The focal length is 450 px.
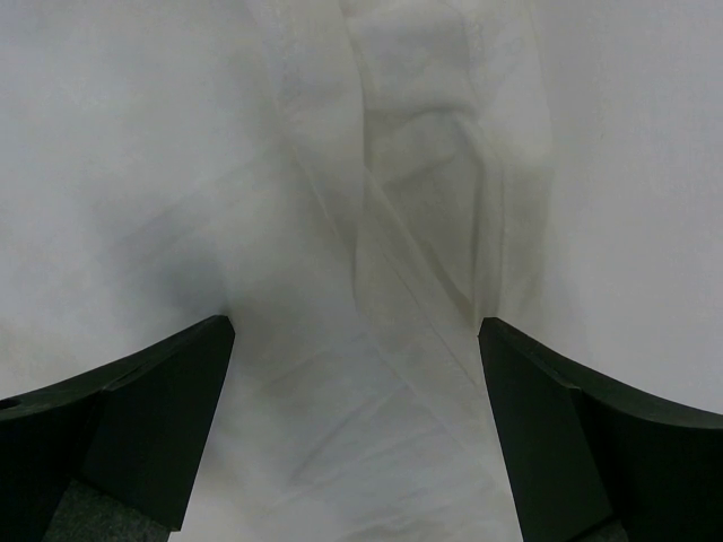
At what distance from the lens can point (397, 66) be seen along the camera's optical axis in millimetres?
129

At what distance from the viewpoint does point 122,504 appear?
0.282 feet

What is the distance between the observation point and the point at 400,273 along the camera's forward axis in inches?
6.22

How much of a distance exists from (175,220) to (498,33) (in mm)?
112

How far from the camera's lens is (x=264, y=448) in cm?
17.8

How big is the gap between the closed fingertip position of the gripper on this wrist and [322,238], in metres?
0.031

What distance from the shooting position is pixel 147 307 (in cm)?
14.3

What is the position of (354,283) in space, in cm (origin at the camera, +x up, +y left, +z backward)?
(-0.6, 0.6, -15.6)

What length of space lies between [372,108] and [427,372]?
10.3 centimetres

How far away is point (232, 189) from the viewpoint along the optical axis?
0.133 m

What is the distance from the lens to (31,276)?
0.131 meters

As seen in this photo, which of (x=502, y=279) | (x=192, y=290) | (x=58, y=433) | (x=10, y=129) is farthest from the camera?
(x=502, y=279)

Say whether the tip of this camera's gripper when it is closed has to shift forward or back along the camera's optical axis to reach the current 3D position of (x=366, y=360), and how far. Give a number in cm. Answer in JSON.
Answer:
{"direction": "forward", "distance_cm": 2.2}

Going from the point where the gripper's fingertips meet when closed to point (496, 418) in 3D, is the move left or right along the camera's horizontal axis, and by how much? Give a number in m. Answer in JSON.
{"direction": "right", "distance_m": 0.043}

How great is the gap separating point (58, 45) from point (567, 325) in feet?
0.639

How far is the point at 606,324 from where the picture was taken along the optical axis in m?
0.190

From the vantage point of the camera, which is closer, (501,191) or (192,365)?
(192,365)

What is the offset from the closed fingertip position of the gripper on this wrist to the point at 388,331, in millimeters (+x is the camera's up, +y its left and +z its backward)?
(-5, -12, -18)

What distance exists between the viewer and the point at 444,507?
217 mm

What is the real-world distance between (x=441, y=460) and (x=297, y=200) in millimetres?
138

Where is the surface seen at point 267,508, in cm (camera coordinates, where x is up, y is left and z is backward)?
(-10.5, 4.6, -19.2)

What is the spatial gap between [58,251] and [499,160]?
14.0 cm

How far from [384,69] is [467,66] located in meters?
0.026

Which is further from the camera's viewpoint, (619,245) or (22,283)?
(619,245)

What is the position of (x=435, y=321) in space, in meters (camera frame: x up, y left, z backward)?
(-0.020, -0.024, -0.170)

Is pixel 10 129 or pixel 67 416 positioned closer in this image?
pixel 67 416

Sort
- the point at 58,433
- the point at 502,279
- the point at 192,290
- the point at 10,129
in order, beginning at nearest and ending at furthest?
1. the point at 58,433
2. the point at 10,129
3. the point at 192,290
4. the point at 502,279
